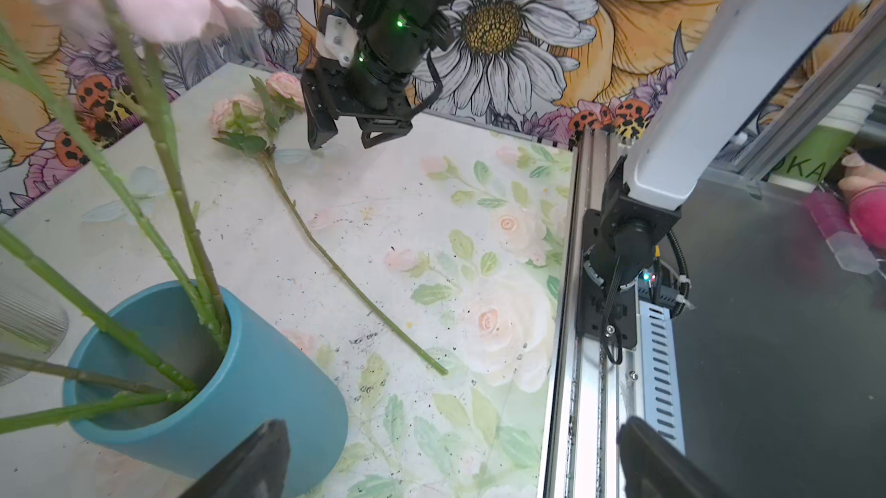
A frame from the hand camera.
Approach-axis distance from fingertips to the stem at (125,336), please. In centimetres, please.
=> Approx. 6.5 cm.
Approach-axis distance from fingertips to the blue vase at (266,382), please. In centimetres, please.
=> Approx. 6.9 cm.
If I wanted my jaws lined up with the blue vase at (266,382), how far would I slide sideways (centimetres)?
=> Left 10.1 cm.
